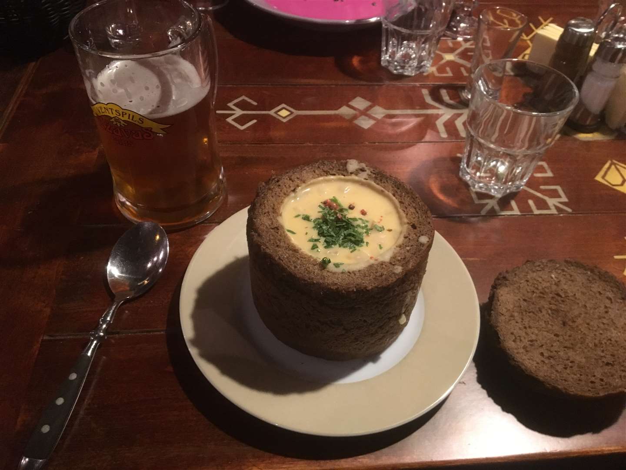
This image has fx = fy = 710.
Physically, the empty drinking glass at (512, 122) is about 0.115 m in length.
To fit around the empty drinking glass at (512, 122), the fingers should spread 0.075 m.
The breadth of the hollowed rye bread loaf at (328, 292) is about 0.120 m.
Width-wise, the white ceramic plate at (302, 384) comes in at 0.179 m.
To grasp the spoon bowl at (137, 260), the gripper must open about 0.038 m.
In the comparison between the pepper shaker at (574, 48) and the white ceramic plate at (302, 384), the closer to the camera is the white ceramic plate.
